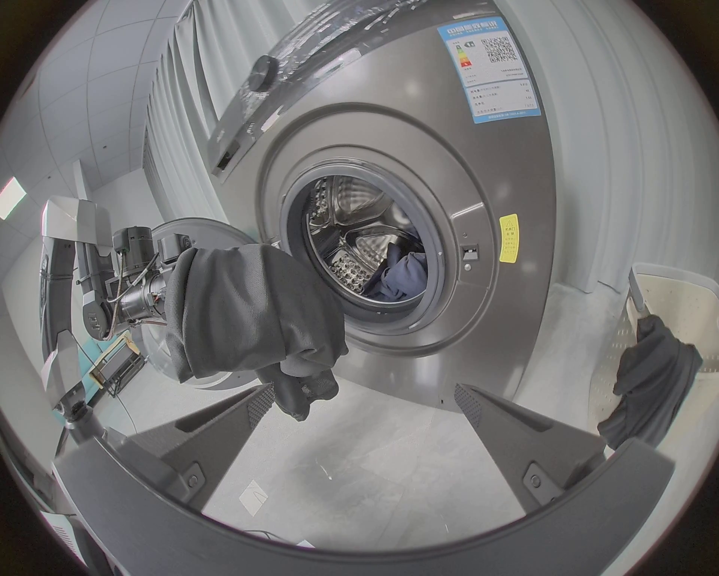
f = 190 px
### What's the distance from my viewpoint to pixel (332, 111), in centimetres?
18.8cm

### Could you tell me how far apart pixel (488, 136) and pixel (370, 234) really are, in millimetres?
503mm

